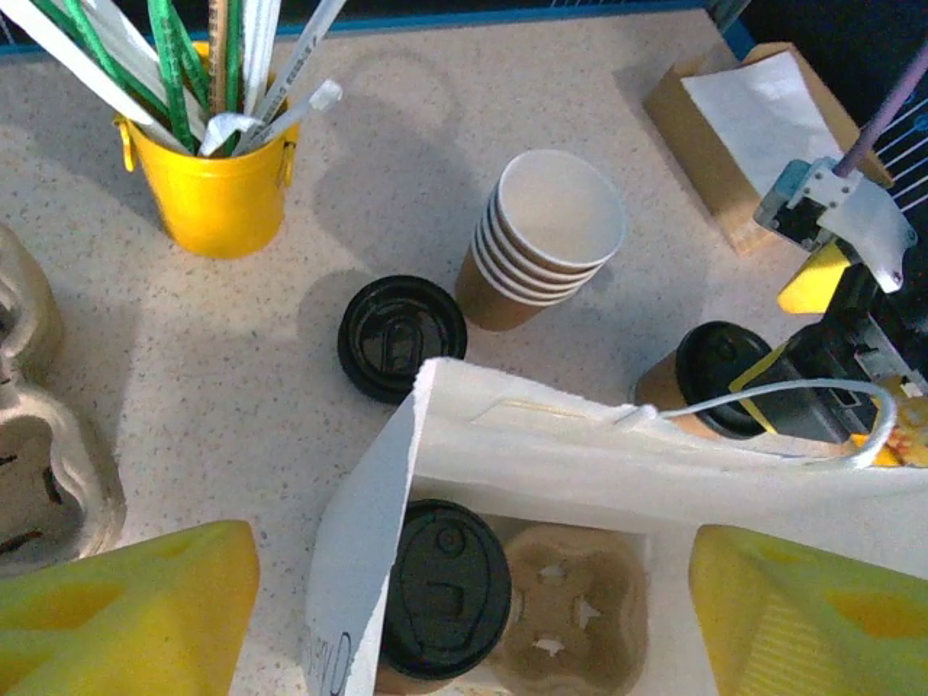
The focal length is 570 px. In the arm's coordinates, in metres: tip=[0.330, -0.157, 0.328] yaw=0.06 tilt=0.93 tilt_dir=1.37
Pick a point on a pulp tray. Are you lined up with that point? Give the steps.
Pulp tray: pixel (36, 435)
Spot straight below the gripper: (396, 569)
Error right in the image ≈ -0.165 m
Error up in the image ≈ 0.072 m
Image right, in the arm's axes = (cos(yaw), sin(yaw)) = (cos(0.06), sin(0.06)) = (0.998, 0.060)
Image up, in the arm's axes = (-sin(yaw), cos(yaw)) = (-0.060, 0.998)
Move = error right × image right + error up × image up = -0.165 × (0.998, 0.060) + 0.072 × (-0.060, 0.998) = (-0.169, 0.062) m
Goal = tip + move = (0.330, -0.157) + (-0.169, 0.062) = (0.161, -0.095) m
Distance to move = √((-0.169)² + 0.062²) = 0.180 m
Lined up (within 0.02 m)? 0.180 ≥ 0.02, so no
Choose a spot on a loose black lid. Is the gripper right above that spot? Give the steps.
Loose black lid: pixel (399, 337)
Spot straight below the gripper: (396, 569)
Error right in the image ≈ 0.036 m
Error up in the image ≈ 0.168 m
Image right, in the arm's axes = (cos(yaw), sin(yaw)) = (cos(0.06), sin(0.06)) = (0.998, 0.060)
Image up, in the arm's axes = (-sin(yaw), cos(yaw)) = (-0.060, 0.998)
Move = error right × image right + error up × image up = 0.036 × (0.998, 0.060) + 0.168 × (-0.060, 0.998) = (0.026, 0.170) m
Goal = tip + move = (0.330, -0.157) + (0.026, 0.170) = (0.356, 0.013) m
Distance to move = √(0.026² + 0.170²) = 0.172 m
Lined up (within 0.02 m)? 0.172 ≥ 0.02, so no
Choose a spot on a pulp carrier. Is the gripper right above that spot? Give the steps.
Pulp carrier: pixel (580, 624)
Spot straight below the gripper: (396, 569)
Error right in the image ≈ 0.178 m
Error up in the image ≈ -0.024 m
Image right, in the arm's axes = (cos(yaw), sin(yaw)) = (cos(0.06), sin(0.06)) = (0.998, 0.060)
Image up, in the arm's axes = (-sin(yaw), cos(yaw)) = (-0.060, 0.998)
Move = error right × image right + error up × image up = 0.178 × (0.998, 0.060) + (-0.024) × (-0.060, 0.998) = (0.179, -0.013) m
Goal = tip + move = (0.330, -0.157) + (0.179, -0.013) = (0.509, -0.170) m
Distance to move = √(0.179² + (-0.013)²) = 0.179 m
Lined up (within 0.02 m)? 0.179 ≥ 0.02, so no
